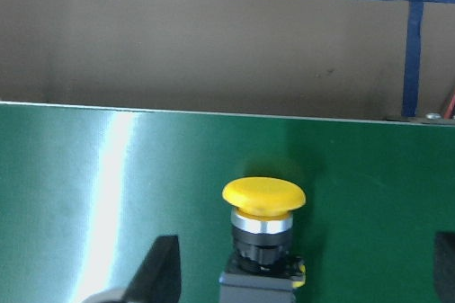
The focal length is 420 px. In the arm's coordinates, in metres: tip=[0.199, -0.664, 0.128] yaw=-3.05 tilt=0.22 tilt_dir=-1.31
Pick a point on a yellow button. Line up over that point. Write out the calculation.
Yellow button: at (264, 198)
Going straight down, the gripper lands at: (300, 214)
Gap right in the picture ~ -0.017 m
Gap up in the picture ~ 0.012 m
Picture right, in the arm's axes = (cos(yaw), sin(yaw)) = (cos(-3.05), sin(-3.05)) = (-0.996, -0.091)
Picture up, in the arm's axes = (-sin(yaw), cos(yaw)) = (0.091, -0.996)
Move = gap right * picture right + gap up * picture up = -0.017 * (-0.996, -0.091) + 0.012 * (0.091, -0.996) = (0.018, -0.010) m
New position = tip + move = (0.199, -0.664) + (0.018, -0.010) = (0.217, -0.674) m
Length of the move = sqrt(0.018**2 + (-0.010)**2) = 0.021 m
Lined up to begin with (within 0.02 m)? 0.021 >= 0.02, so no
